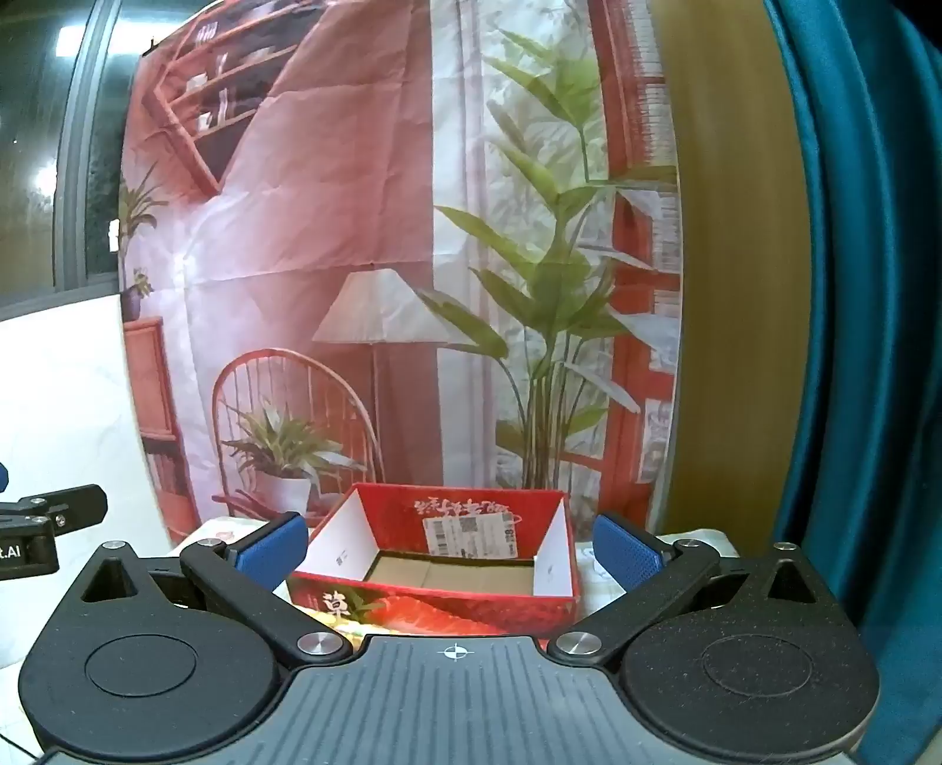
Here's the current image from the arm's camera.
Can you tell how far the white label at pixel (486, 535) is from the camera?
Options: 265 centimetres | 62 centimetres | 128 centimetres
62 centimetres
Need to know how long the white label at pixel (486, 535) is before moving on.
Options: 50 centimetres | 25 centimetres | 98 centimetres | 13 centimetres
13 centimetres
What is the depth value of the box?
Options: 65 centimetres | 35 centimetres | 19 centimetres | 10 centimetres
65 centimetres
